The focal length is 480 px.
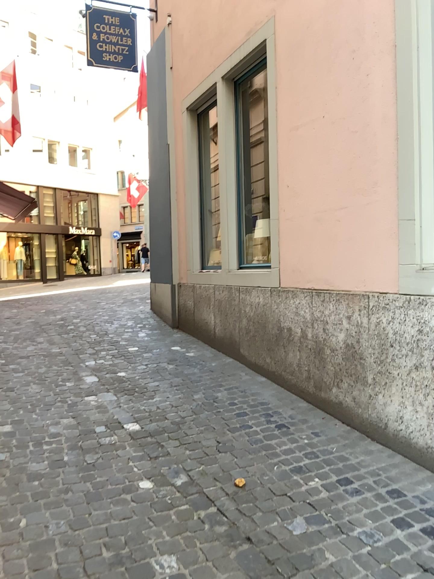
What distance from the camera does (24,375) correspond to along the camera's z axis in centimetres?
431

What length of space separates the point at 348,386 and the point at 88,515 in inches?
74.9

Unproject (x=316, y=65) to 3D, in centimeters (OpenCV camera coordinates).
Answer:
(73, -165, 358)

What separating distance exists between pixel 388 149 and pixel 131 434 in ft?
8.06

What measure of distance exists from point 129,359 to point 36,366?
891 millimetres

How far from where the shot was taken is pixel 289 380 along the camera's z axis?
4.06 metres

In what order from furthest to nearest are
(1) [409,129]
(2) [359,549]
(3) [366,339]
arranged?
(3) [366,339] > (1) [409,129] > (2) [359,549]

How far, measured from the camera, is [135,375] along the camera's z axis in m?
4.45

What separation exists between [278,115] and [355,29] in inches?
40.8

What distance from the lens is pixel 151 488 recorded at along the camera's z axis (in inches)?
101

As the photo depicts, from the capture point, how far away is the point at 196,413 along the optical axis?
3.57 metres

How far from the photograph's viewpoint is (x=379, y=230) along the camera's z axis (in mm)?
3096

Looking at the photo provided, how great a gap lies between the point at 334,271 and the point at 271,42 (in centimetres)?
212

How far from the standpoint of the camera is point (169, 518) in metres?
2.31

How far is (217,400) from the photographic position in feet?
12.6

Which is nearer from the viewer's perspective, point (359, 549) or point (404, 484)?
point (359, 549)

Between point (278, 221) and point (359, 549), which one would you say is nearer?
point (359, 549)

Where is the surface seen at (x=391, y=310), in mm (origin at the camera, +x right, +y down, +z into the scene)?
(1082, 138, 3018)

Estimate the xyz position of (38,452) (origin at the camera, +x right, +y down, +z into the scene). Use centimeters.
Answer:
(-109, 100, 293)

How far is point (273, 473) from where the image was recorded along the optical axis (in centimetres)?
274

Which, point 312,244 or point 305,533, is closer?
point 305,533

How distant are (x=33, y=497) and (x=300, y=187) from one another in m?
2.84

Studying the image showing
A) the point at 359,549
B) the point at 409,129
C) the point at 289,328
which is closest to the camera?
the point at 359,549
